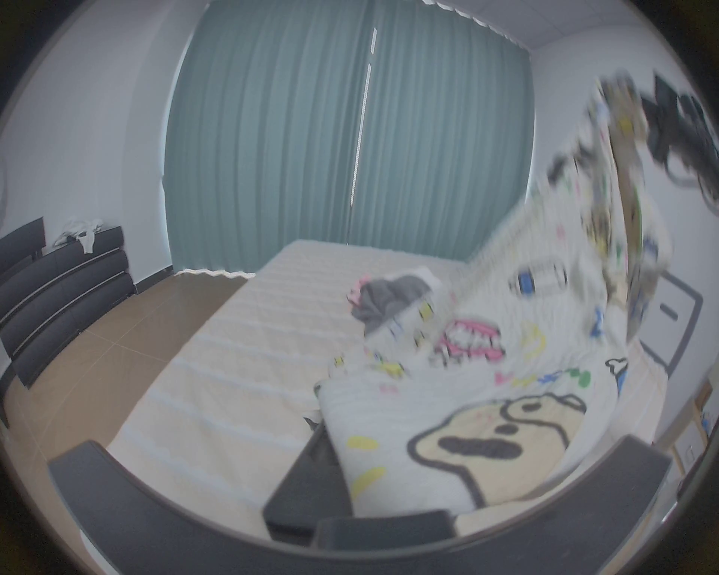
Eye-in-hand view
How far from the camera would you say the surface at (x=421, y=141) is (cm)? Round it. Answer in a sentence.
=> I'd estimate 123 cm.
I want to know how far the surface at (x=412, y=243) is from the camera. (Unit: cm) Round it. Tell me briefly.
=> Somewhere near 159 cm.
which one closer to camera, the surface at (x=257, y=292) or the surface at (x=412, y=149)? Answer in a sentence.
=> The closer one is the surface at (x=257, y=292).
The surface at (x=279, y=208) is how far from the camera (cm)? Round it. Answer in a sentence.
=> The camera is 137 cm from the surface at (x=279, y=208).
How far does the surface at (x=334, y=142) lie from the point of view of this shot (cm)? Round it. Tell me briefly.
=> Roughly 118 cm.
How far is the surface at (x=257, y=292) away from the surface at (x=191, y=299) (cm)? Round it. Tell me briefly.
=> About 110 cm.
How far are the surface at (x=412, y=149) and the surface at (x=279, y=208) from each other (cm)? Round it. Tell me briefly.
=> Just about 112 cm.
